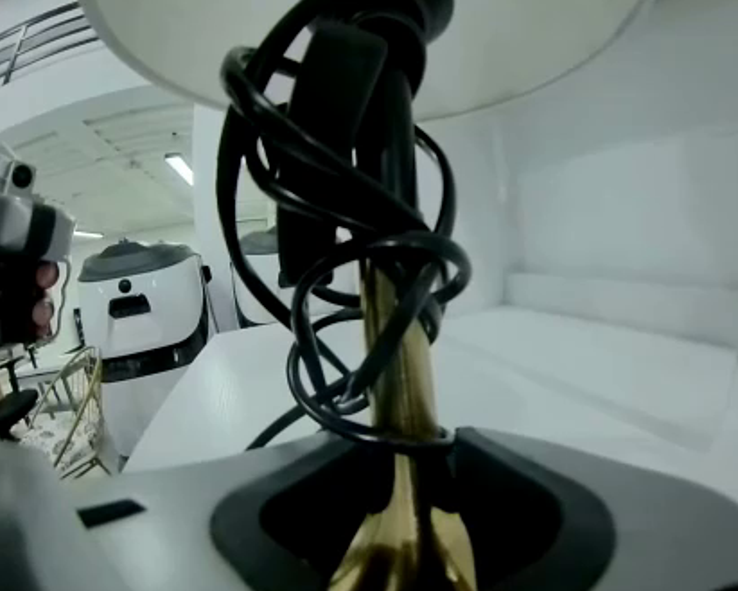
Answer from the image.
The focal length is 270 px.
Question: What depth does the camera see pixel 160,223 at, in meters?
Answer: 4.294 m

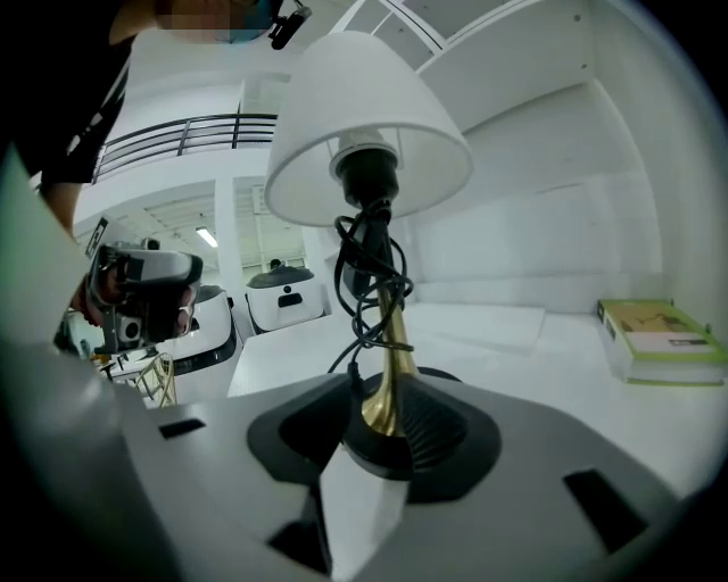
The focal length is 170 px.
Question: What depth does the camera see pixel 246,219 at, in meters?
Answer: 2.892 m

